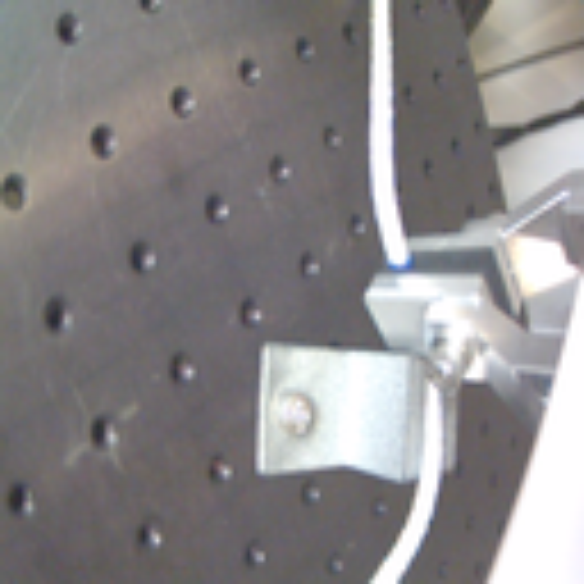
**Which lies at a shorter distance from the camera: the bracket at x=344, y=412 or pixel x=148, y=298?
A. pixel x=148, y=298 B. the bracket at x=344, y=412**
A

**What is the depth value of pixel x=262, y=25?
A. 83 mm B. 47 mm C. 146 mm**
C

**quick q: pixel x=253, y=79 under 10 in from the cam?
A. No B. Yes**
B

